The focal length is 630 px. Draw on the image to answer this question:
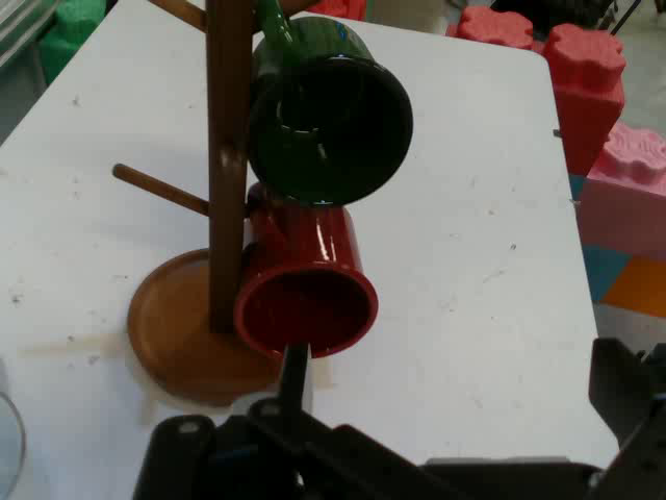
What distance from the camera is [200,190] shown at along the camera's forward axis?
2.061 ft

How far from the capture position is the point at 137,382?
0.475m

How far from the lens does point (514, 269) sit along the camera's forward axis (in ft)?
1.987

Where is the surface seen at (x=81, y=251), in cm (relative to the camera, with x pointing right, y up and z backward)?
(-22.1, -0.2, -55.5)

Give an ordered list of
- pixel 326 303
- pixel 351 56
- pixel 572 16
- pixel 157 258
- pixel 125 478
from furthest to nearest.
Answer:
pixel 572 16
pixel 157 258
pixel 326 303
pixel 125 478
pixel 351 56

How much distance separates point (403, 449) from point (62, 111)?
0.501 m

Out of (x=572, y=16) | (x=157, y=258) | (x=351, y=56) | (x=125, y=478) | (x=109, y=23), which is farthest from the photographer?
(x=572, y=16)

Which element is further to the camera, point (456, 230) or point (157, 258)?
point (456, 230)

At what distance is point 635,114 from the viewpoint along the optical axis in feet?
6.122

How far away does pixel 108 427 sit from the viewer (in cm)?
44.9

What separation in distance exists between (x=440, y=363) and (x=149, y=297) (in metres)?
0.241

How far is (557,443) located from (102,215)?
17.18 inches

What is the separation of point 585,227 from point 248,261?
0.927 meters

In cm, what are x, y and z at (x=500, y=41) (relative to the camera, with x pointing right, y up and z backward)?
(26.3, 32.9, -100.2)

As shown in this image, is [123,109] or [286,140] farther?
[123,109]

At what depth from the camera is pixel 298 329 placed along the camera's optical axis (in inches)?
18.62

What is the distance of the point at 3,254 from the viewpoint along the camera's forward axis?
1.777 feet

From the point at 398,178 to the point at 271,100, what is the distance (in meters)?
0.375

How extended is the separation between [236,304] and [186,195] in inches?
3.07

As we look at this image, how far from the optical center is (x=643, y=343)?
4.080 ft

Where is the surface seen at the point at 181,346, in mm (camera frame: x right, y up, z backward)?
(-115, -73, -476)

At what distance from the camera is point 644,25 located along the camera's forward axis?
2.278m

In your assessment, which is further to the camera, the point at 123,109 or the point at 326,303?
the point at 123,109
